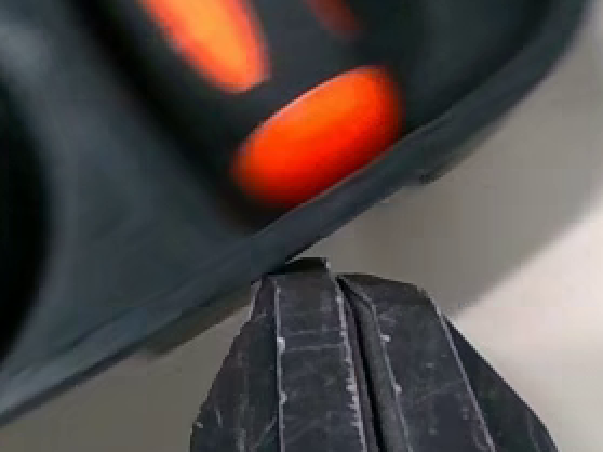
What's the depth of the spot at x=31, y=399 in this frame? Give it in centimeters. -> 8.3 cm.
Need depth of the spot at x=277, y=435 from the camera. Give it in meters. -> 0.072 m.
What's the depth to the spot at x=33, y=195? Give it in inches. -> 4.0 in.
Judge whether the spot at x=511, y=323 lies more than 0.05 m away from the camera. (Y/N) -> Y.
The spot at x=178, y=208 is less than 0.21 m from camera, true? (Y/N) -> Y.
